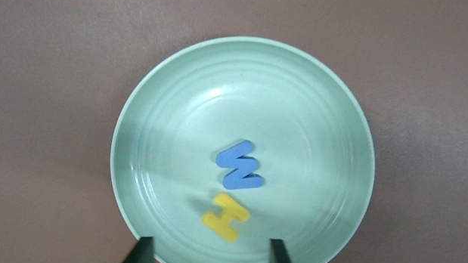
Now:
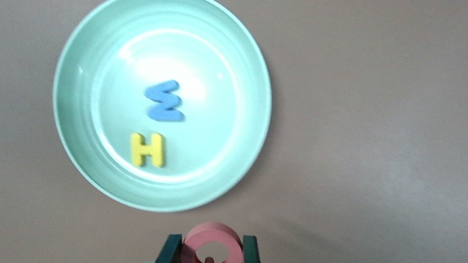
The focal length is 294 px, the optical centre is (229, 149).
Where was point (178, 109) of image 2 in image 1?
[255, 174]
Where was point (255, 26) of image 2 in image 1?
[344, 68]
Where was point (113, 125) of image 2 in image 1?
[180, 196]
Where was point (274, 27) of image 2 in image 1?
[368, 68]
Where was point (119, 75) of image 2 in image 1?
[180, 139]
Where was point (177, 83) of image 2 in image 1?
[252, 145]
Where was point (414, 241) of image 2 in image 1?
out of view
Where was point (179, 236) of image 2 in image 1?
on the gripper
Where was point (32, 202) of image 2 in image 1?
out of view
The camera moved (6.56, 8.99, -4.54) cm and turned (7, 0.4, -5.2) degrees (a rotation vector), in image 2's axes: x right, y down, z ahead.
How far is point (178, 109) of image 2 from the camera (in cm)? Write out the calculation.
Same point in image 1: (255, 174)
Lens distortion: small
With the camera's turn undone = (255, 174) rotated by (-7, -0.4, 5.2) degrees = (249, 213)
Shift in y = 213 - 109 = 104 px
Pixels from centre = 213 - 149 = 64 px
Depth = (focal length · move down - pixels from centre · move ahead) / shift = (294 · 8.99 - 64 · (-4.54)) / 104 = (2643.06 - (-290.56)) / 104 = 2933.62 / 104 = 28.2 cm
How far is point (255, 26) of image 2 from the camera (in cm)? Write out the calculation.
Same point in image 1: (344, 68)
Lens distortion: small
With the camera's turn undone = (344, 68) rotated by (-7, -0.4, 5.2) degrees = (344, 116)
Shift in y = 116 - 26 = 90 px
Pixels from centre = 116 - 149 = -33 px
Depth = (focal length · move down - pixels from centre · move ahead) / shift = (294 · 8.99 - (-33) · (-4.54)) / 90 = (2643.06 - 149.82) / 90 = 2493.24 / 90 = 27.7 cm
